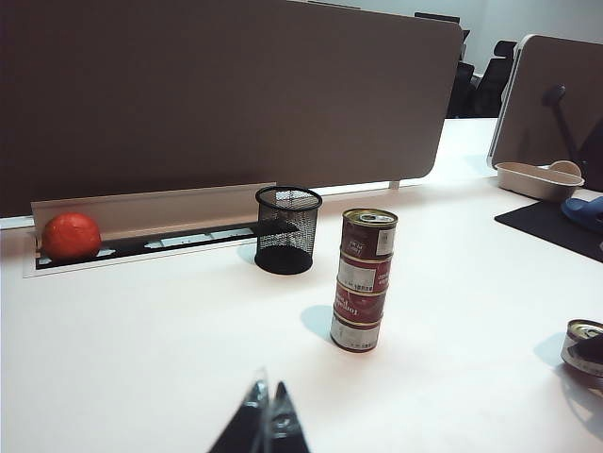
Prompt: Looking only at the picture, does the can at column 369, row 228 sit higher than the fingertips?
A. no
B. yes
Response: B

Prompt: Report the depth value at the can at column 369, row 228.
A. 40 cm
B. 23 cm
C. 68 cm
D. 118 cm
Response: A

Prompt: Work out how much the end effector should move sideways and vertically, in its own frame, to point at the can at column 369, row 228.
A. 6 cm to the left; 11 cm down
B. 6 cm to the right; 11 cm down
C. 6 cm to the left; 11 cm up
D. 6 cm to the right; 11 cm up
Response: B

